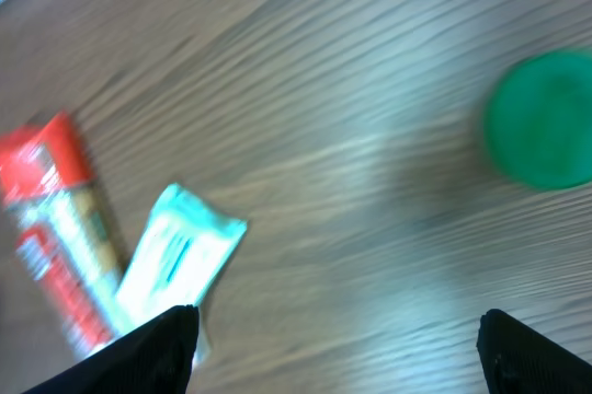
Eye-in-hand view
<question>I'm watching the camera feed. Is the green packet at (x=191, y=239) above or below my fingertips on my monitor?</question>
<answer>above</answer>
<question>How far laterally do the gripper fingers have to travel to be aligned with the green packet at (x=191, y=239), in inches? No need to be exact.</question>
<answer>5 inches to the left</answer>
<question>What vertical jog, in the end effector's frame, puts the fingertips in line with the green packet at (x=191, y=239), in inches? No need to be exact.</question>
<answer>3 inches down</answer>
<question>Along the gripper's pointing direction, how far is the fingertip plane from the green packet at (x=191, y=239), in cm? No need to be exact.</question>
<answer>about 18 centimeters</answer>
